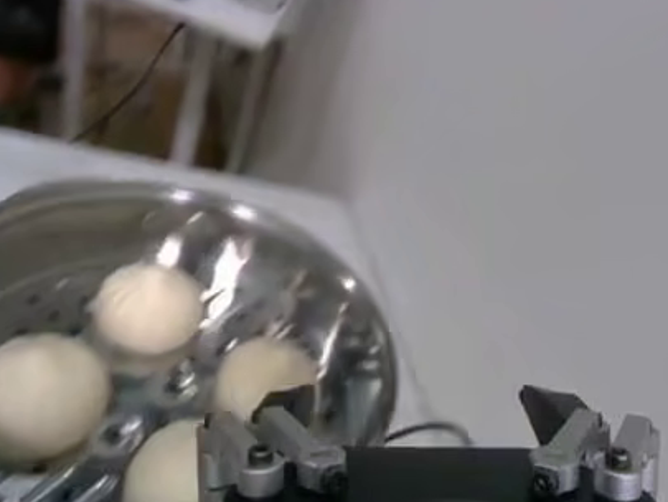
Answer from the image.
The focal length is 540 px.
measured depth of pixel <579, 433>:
15.7 cm
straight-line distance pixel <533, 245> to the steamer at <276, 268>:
25.5 cm
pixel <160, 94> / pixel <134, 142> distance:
40.8 cm
